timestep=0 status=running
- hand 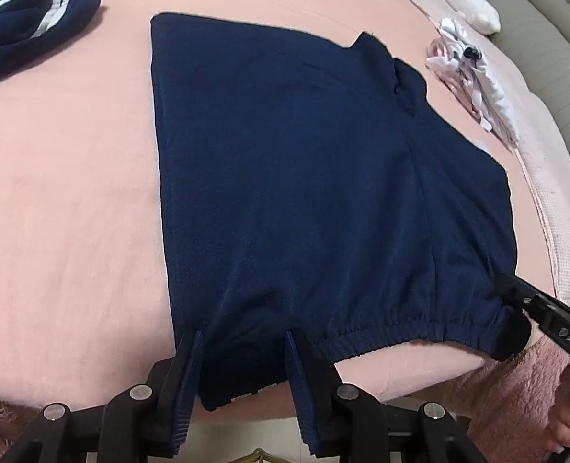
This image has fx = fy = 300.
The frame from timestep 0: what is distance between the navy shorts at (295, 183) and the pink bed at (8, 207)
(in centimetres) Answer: roughly 15.4 cm
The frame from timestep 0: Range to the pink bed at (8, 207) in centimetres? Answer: roughly 9.9 cm
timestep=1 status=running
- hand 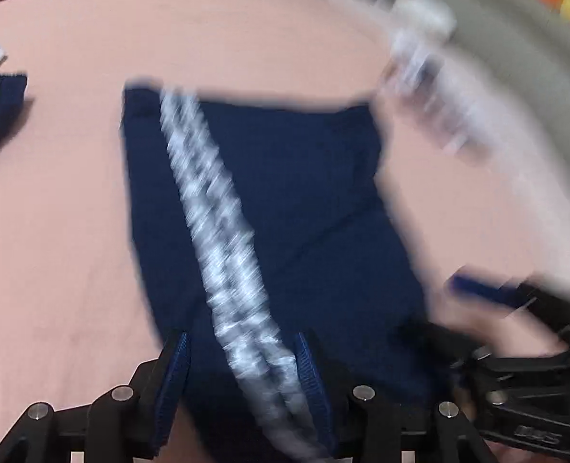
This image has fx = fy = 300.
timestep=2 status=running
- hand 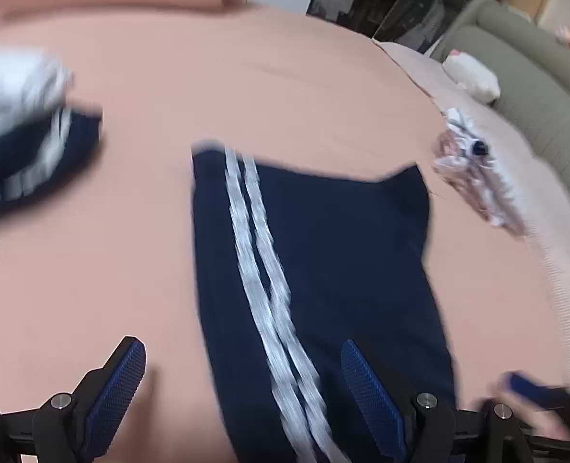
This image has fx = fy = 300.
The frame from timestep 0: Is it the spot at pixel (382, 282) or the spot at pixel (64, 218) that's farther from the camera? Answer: the spot at pixel (382, 282)
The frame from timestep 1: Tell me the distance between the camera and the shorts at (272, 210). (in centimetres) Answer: roughly 16.7 cm
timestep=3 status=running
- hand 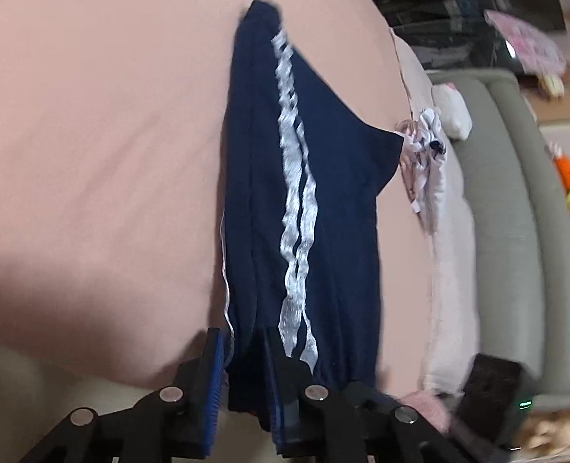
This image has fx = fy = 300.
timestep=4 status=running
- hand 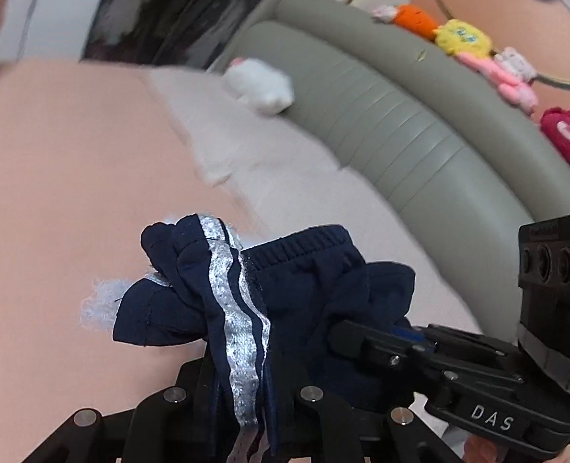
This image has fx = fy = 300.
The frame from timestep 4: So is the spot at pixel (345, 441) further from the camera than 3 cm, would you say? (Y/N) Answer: Y
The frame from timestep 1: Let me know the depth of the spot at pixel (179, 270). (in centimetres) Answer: roughly 13.1 cm
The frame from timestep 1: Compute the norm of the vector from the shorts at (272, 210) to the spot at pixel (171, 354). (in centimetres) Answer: roughly 10.1 cm
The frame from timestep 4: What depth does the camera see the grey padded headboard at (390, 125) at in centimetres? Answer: roughly 79.1 cm
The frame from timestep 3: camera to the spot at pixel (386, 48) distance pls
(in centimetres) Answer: roughly 71.4 cm
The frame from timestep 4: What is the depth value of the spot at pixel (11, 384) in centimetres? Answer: roughly 14.7 cm
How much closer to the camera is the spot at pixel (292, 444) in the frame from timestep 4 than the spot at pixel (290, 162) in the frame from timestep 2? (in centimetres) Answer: 20.3 cm
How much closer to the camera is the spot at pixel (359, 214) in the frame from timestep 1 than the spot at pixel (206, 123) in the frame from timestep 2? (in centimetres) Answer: 7.1 cm
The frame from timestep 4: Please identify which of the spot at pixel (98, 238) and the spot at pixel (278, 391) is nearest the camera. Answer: the spot at pixel (278, 391)
